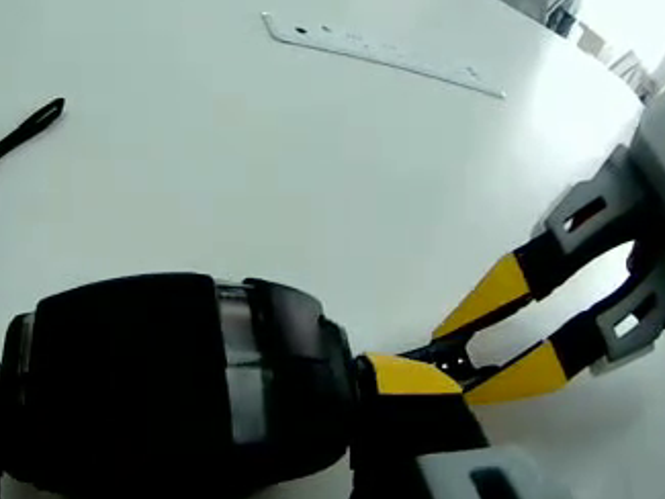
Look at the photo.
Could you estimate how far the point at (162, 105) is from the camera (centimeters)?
22.4 centimeters
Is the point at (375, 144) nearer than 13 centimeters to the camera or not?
no
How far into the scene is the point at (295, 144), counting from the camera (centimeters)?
25.3 centimeters
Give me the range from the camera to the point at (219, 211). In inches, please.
7.9 inches
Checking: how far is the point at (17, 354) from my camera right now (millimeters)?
82 millimeters
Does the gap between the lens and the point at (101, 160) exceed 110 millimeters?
yes
